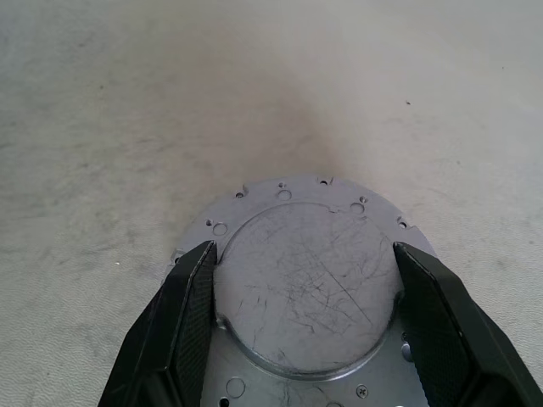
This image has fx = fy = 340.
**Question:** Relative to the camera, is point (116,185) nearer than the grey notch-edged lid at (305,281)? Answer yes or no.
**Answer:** No

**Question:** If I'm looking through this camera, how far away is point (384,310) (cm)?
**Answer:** 9.2 cm

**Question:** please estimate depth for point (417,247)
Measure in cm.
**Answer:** 10.6 cm

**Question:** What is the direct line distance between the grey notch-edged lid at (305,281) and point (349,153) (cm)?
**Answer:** 10.6 cm

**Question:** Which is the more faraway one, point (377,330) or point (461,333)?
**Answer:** Point (377,330)

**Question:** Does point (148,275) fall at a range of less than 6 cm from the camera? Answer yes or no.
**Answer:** No

